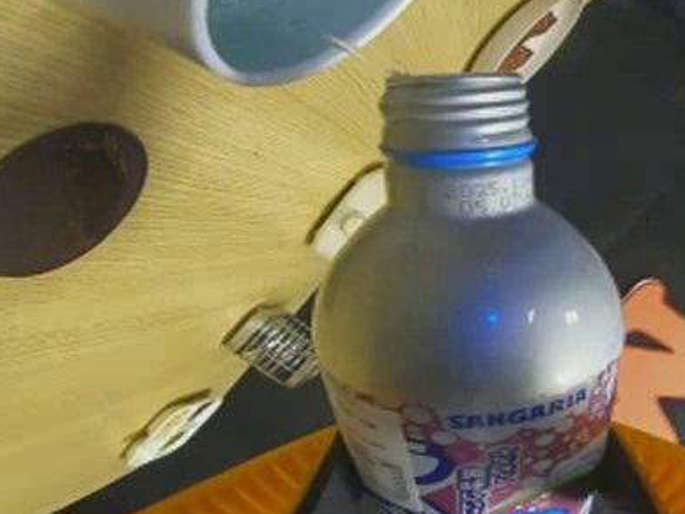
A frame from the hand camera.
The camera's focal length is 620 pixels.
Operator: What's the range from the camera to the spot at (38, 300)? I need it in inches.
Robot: 14.0
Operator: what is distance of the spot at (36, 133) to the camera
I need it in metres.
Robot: 0.247
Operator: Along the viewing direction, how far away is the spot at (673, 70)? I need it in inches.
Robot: 32.5
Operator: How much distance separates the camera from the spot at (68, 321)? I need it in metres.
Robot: 0.409
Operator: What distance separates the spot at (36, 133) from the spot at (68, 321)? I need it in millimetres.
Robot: 218
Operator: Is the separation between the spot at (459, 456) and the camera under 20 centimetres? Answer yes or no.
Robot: yes
